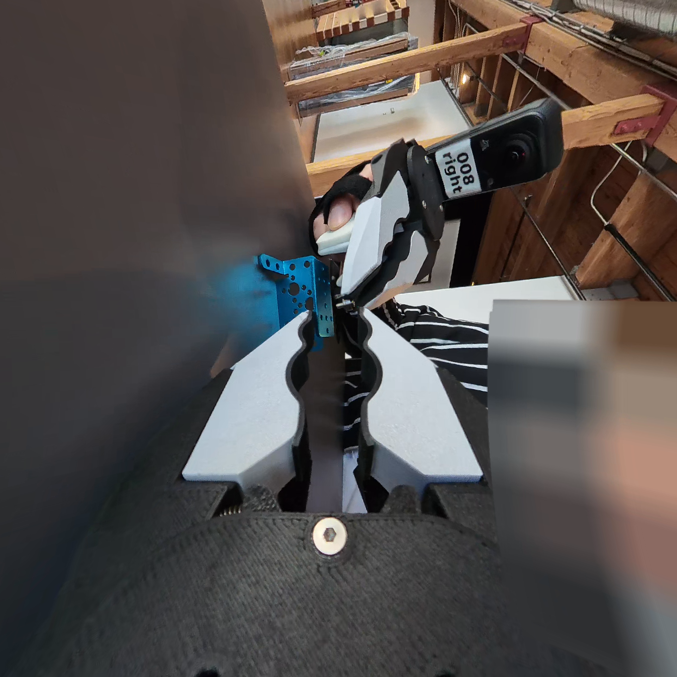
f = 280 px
Depth estimate for the point at (332,374), please. Report lengths in inches.
=> 13.4 inches
Depth ordering question: the point at (305,245) in front of the screw at pixel (346,305) relative to the camera?
=> no
Which is the more faraway one, the point at (378,251) or the point at (191,212)?
=> the point at (378,251)
Out of the point at (404,360) and the point at (455,334), which one is the farther away?
=> the point at (455,334)
Distance of the point at (365,572) from the lens? Report lengths in inches.
=> 1.8 inches
distance from the point at (305,245) to the screw at pixel (346,305)? Report lengths in inches.
=> 5.2 inches
